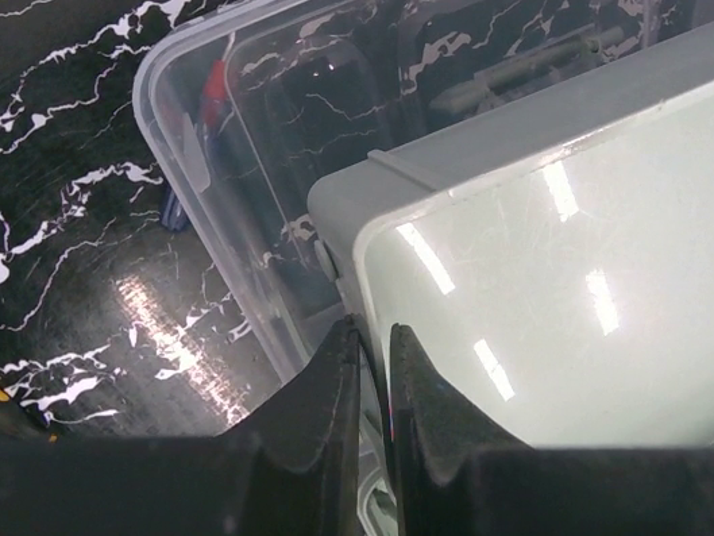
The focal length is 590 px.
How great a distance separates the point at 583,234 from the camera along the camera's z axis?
0.605 feet

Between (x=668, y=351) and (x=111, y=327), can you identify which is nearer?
(x=668, y=351)

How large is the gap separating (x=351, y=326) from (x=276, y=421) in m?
0.058

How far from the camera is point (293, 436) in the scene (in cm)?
7.9

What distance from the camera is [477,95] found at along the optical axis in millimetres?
352

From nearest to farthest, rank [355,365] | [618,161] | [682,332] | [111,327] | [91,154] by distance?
[355,365]
[618,161]
[682,332]
[91,154]
[111,327]

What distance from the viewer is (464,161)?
0.134 meters

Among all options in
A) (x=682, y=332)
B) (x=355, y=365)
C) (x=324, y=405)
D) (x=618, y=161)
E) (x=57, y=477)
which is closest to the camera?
(x=57, y=477)

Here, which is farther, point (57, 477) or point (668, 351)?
point (668, 351)

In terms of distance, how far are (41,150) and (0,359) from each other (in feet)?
0.418

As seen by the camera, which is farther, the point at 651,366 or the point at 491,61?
the point at 491,61

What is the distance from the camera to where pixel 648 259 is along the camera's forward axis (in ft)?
0.642

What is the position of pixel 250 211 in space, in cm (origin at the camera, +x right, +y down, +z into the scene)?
(-6.1, -3.3, 33.9)

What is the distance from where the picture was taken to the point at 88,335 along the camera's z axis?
36.7 centimetres

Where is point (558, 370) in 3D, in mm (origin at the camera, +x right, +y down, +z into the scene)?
(70, 35, 198)

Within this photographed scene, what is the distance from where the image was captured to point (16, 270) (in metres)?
0.346

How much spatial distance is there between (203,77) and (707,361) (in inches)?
10.84

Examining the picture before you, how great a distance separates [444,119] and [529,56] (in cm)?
6.7

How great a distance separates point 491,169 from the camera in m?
0.127

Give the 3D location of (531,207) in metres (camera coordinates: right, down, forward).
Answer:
(0.053, -0.019, 0.176)

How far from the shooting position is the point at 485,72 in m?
0.348

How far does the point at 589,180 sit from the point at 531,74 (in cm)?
20.3
